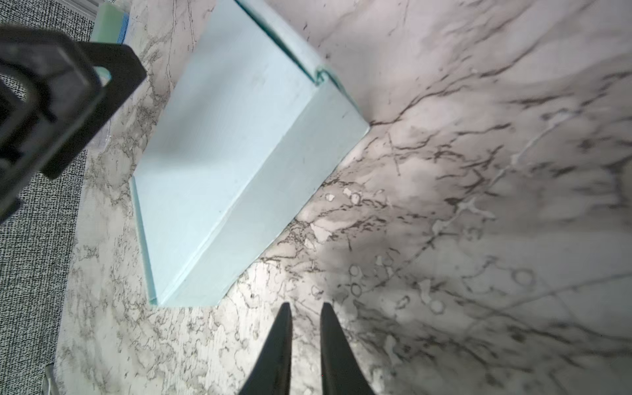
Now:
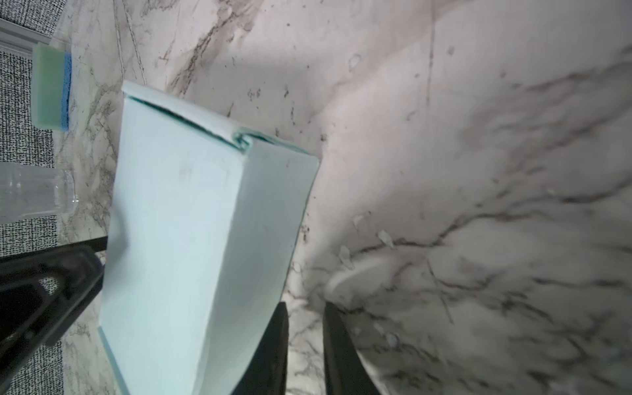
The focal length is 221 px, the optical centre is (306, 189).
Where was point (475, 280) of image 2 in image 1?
[419, 141]
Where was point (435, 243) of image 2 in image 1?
[396, 119]
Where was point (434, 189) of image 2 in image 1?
[400, 81]
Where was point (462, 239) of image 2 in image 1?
[414, 113]
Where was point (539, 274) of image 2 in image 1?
[460, 128]
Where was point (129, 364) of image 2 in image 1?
[148, 216]
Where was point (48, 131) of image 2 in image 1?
hidden
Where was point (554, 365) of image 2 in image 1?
[463, 190]
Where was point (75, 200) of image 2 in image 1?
[108, 138]
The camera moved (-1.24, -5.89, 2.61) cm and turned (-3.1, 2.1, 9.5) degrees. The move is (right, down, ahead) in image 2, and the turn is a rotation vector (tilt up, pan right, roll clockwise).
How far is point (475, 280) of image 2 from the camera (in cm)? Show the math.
In image 1: (419, 141)
Lens distortion: small
Corrected for the turn = (419, 141) rotated by (3.1, -2.1, -9.5) degrees = (400, 112)
Disparity in y = 112 - 280 = -168 px
Pixels from centre = 112 - 189 = -77 px
Depth = (focal length · move down - pixels from centre · move ahead) / disparity = (221 · (-5.89) - (-77) · 2.61) / (-168) = (-1301.69 - (-200.97)) / (-168) = -1100.72 / (-168) = 6.6 cm
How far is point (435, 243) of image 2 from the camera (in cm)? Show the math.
In image 1: (396, 119)
Lens distortion: small
Corrected for the turn = (396, 119) rotated by (3.1, -2.1, -9.5) degrees = (375, 93)
Disparity in y = 93 - 243 = -150 px
Pixels from centre = 93 - 189 = -96 px
Depth = (focal length · move down - pixels from centre · move ahead) / disparity = (221 · (-5.89) - (-96) · 2.61) / (-150) = (-1301.69 - (-250.56)) / (-150) = -1051.13 / (-150) = 7.0 cm
